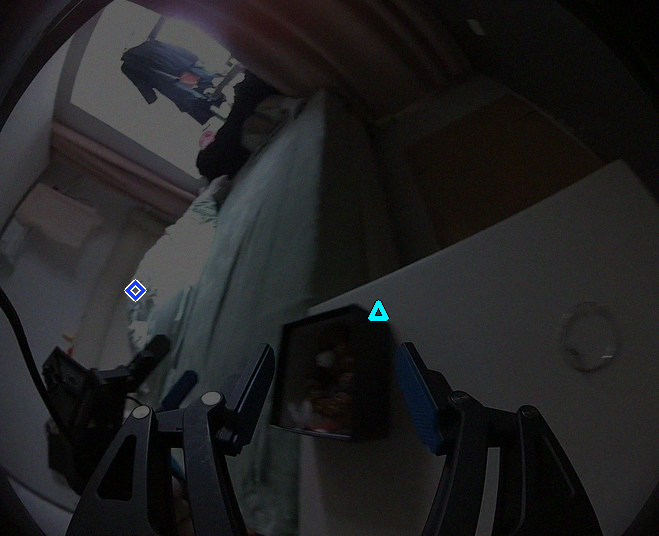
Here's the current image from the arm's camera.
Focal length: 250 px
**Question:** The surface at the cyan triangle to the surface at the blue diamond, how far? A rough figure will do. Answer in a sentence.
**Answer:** That's roughly 127cm.

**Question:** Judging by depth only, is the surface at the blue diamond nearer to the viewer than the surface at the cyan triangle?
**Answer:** no

